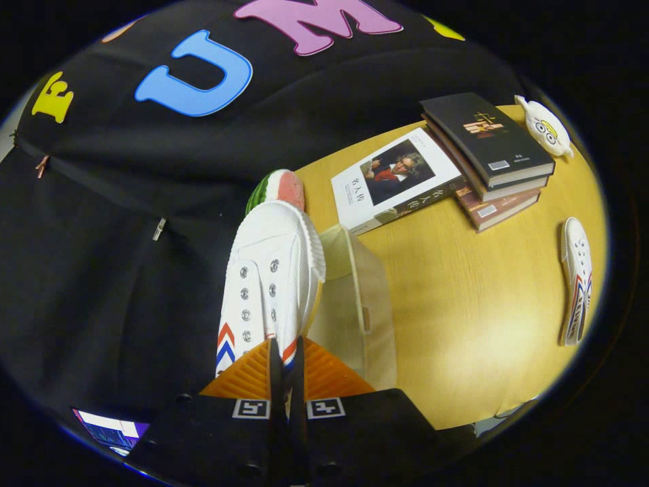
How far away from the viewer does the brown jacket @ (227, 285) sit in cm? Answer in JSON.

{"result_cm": null}

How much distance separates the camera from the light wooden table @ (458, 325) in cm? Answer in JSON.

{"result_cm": 30}

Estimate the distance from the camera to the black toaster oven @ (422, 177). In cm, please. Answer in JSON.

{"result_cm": null}

